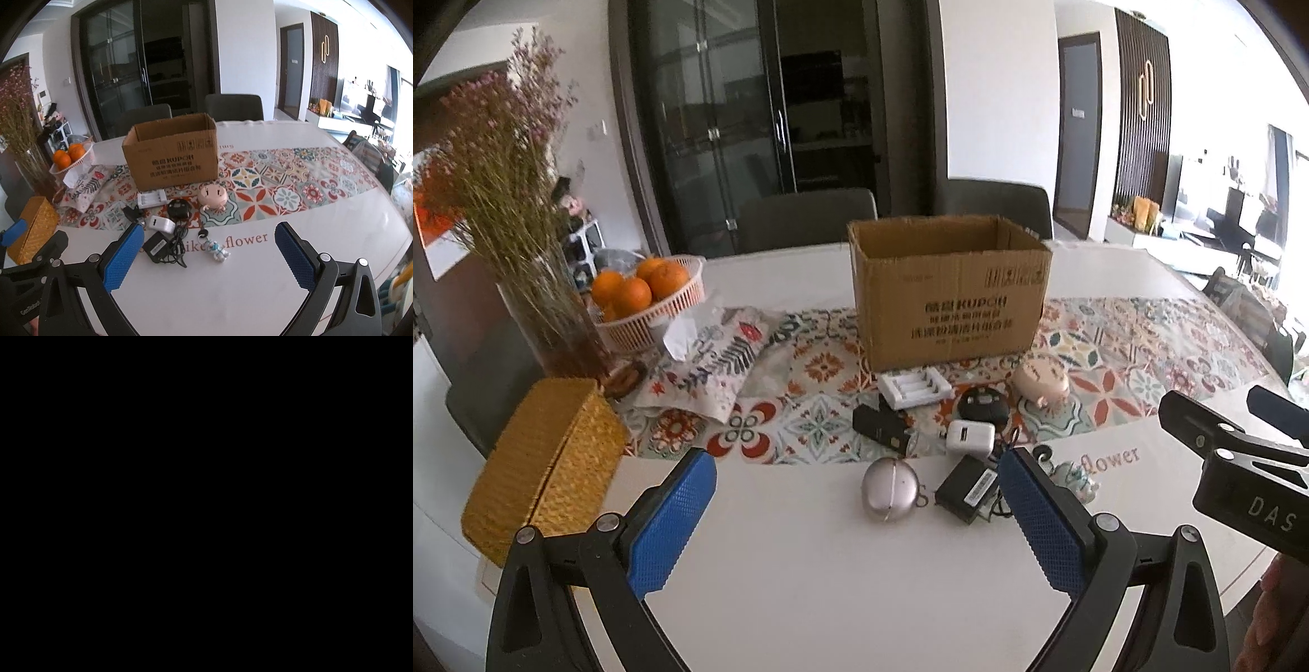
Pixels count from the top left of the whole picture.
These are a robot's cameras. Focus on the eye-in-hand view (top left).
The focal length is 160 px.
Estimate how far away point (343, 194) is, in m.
0.361
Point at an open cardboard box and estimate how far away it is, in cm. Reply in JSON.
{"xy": [172, 155], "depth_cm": 36.7}
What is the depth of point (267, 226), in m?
0.322
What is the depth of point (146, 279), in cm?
24.5
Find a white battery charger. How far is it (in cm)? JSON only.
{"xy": [152, 199], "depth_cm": 38.8}
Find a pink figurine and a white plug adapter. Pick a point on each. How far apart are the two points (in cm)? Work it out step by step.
Pink figurine: at (213, 198), depth ≈ 35.0 cm
White plug adapter: at (161, 223), depth ≈ 29.3 cm
Offset in the image plane ≈ 11.2 cm
Depth offset = 35.0 - 29.3 = 5.7 cm
Total distance = √(offset in the image plane² + depth offset²) = √(11.2² + 5.7²) = 12.6 cm
